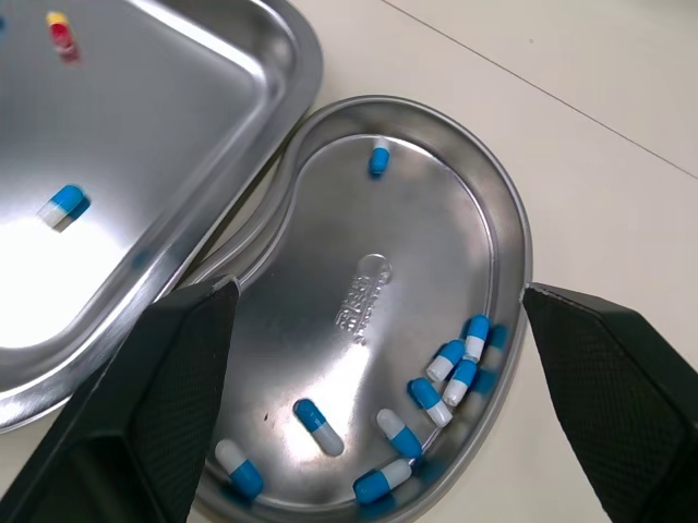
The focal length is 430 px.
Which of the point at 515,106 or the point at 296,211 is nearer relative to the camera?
the point at 296,211

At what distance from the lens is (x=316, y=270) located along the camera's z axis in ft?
0.58

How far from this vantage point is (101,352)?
13.0cm

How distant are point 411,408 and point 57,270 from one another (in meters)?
0.14

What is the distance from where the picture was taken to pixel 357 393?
16.3cm

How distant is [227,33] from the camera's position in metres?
0.20

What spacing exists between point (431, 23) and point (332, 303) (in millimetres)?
185

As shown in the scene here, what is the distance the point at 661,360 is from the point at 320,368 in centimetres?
11.8

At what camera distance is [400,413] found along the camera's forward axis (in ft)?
0.53

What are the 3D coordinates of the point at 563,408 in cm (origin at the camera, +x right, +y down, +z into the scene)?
(4.3, 2.9, 8.4)

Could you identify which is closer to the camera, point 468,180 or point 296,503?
point 296,503

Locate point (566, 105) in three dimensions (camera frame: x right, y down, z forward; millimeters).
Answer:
(131, -95, 253)

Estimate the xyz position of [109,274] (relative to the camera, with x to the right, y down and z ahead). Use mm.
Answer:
(-90, 4, 159)

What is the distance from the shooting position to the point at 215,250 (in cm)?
15.2

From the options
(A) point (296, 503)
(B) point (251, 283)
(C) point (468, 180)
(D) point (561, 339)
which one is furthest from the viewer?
(C) point (468, 180)

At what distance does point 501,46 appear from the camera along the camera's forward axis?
0.844ft

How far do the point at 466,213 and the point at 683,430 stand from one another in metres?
0.15

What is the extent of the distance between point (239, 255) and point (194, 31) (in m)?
0.13

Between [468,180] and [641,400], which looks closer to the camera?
[641,400]

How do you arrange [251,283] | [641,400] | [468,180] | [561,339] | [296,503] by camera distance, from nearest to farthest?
1. [641,400]
2. [561,339]
3. [296,503]
4. [251,283]
5. [468,180]

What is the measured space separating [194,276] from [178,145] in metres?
0.07

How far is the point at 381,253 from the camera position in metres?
0.19

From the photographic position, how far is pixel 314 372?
0.531 ft
